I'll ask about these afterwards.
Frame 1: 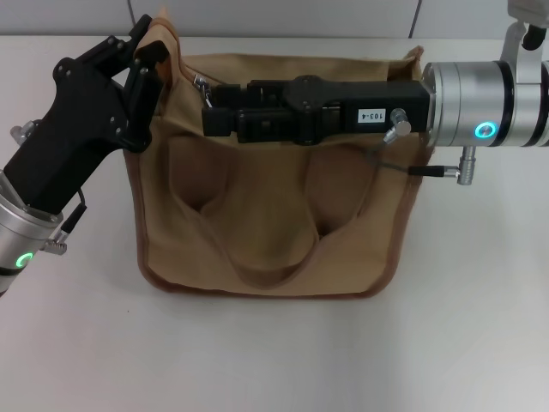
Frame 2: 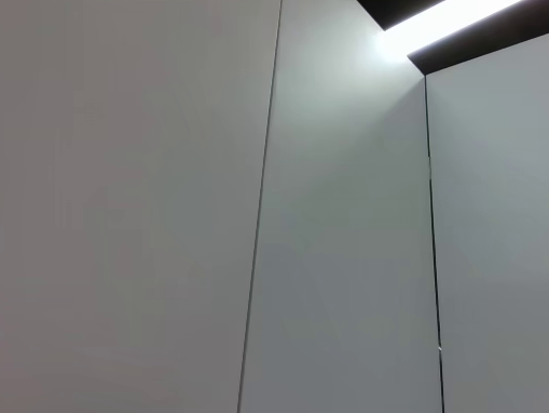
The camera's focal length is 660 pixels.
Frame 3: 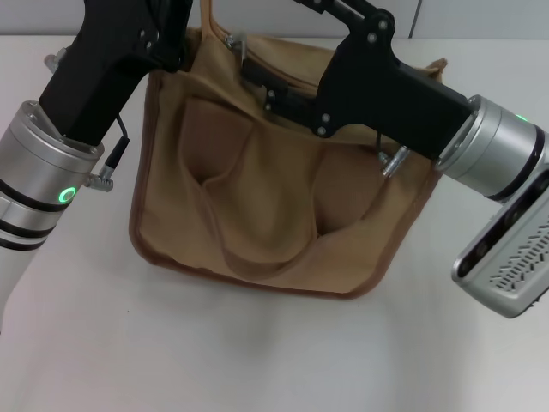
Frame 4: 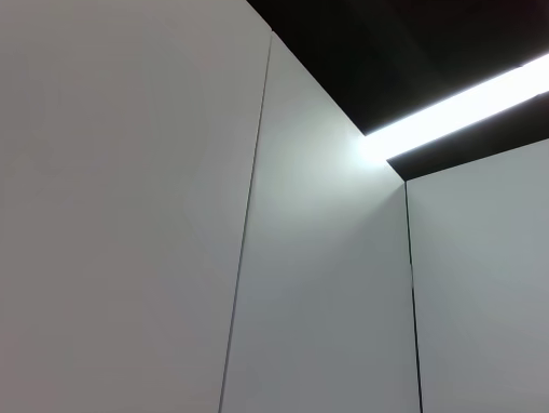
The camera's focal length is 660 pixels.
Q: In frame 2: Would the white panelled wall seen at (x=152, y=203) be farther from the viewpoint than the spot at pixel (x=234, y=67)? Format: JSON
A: {"result": false}
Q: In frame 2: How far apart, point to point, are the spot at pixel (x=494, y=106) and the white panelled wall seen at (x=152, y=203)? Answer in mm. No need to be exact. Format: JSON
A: {"result_mm": 734}
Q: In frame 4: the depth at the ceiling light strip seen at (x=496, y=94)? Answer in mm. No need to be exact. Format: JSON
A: {"result_mm": 2773}
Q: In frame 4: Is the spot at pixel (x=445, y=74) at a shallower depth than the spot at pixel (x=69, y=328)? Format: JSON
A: {"result": false}
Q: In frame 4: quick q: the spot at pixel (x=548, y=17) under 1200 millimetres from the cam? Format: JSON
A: {"result": false}
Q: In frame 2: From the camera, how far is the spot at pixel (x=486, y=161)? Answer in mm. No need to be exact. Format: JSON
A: {"result_mm": 1074}
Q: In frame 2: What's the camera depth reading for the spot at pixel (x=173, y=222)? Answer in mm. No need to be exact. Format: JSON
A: {"result_mm": 587}
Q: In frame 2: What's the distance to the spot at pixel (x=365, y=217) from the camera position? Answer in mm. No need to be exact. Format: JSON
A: {"result_mm": 903}
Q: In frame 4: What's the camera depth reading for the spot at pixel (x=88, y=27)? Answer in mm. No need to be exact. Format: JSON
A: {"result_mm": 582}
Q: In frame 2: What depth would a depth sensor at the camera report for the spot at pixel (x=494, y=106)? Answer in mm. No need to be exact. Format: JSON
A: {"result_mm": 1105}
